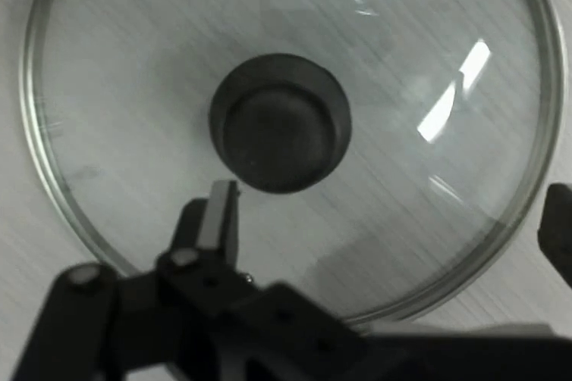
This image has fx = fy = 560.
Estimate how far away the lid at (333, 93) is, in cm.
26.4
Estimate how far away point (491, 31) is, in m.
0.249
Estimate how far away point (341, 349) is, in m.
0.085
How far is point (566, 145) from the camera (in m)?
0.262
